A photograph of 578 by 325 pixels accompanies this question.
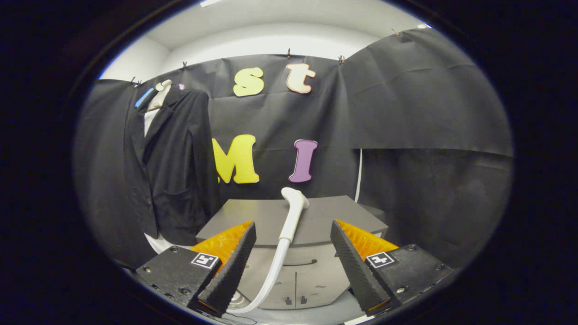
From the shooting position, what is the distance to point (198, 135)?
389 millimetres

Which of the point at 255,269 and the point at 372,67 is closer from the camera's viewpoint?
the point at 255,269

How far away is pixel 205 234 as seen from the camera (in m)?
0.318

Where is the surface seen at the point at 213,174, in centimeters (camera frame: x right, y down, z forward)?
(-25.1, 4.3, 46.0)

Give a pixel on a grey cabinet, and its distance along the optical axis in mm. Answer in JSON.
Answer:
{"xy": [319, 218], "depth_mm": 437}

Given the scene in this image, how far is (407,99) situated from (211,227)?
905 mm

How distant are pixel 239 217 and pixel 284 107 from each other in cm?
72.9

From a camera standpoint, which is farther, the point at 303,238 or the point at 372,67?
the point at 372,67

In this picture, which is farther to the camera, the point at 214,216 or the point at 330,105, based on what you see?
the point at 330,105

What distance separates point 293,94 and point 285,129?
268 mm

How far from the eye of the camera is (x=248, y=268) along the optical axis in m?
0.312

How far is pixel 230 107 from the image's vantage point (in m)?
0.820

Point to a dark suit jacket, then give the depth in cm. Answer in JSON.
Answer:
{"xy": [173, 167], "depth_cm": 36.3}

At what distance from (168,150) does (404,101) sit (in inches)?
36.14

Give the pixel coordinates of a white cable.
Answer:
[359, 176]

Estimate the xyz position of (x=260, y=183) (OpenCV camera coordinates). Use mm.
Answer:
(-171, 145, 888)

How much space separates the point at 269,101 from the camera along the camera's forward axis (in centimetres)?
85.2

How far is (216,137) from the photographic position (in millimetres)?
809

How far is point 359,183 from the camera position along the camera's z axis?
90.1cm

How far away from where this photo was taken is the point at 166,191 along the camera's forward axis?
1.144ft
